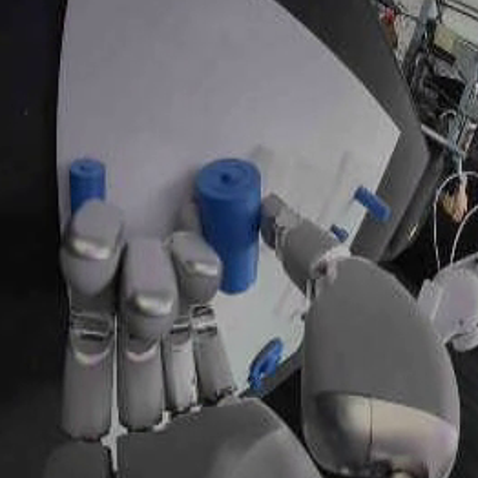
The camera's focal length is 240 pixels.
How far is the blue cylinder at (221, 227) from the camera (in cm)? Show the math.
Actual size ≈ 3.1 cm
Endpoints: (199, 227), (259, 227)
Apparent size = 259 − 199 = 60 px
Distance from the camera = focal length × actual size ÷ apparent size = 240 × 3.1 ÷ 60 = 12.4 cm
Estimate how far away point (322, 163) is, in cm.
18.9
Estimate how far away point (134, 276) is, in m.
0.069
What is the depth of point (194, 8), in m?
0.079
